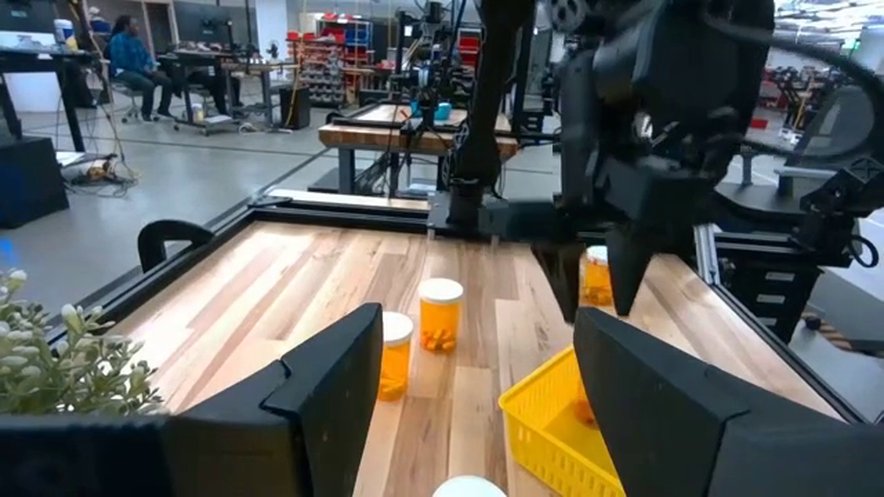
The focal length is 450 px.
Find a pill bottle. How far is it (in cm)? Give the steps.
Location: (439, 290)
Endpoints: (441, 279), (441, 351)
Span in pixels = 351 - 279 = 72 px
True span ≈ 7.4 cm
Depth = focal length × true span / span in pixels = 450 × 7.4 / 72 = 46.2 cm
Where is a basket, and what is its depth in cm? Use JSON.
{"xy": [557, 446], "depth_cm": 29.4}
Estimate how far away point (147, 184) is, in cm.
355.9
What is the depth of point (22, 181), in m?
2.825
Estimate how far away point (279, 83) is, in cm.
465.9
